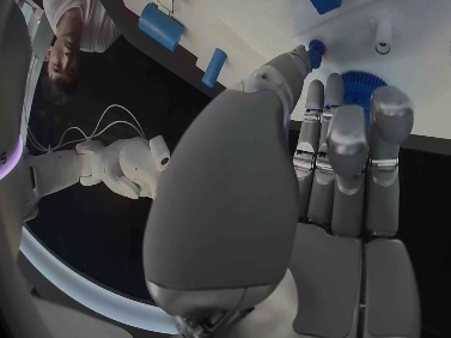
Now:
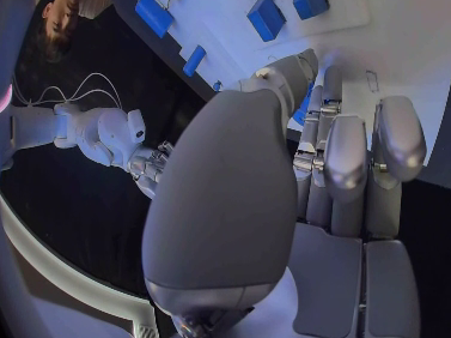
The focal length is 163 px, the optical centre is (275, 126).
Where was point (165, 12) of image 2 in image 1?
[172, 20]
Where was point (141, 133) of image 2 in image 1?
[166, 160]
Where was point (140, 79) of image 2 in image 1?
[161, 102]
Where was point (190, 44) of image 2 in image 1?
[207, 51]
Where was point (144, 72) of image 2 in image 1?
[163, 94]
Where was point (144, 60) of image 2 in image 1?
[162, 82]
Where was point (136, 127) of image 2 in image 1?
[161, 154]
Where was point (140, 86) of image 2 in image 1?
[162, 109]
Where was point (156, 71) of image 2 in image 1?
[175, 90]
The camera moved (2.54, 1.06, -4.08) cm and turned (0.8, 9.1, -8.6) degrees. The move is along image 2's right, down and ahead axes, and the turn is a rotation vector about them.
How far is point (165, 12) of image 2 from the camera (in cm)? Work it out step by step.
Match in image 1: (172, 20)
Lens distortion: too large to triangulate
Estimated depth ≈ 19.3 cm
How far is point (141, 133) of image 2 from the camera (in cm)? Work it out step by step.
Match in image 1: (166, 160)
Lens distortion: too large to triangulate
Estimated depth ≈ 27.9 cm
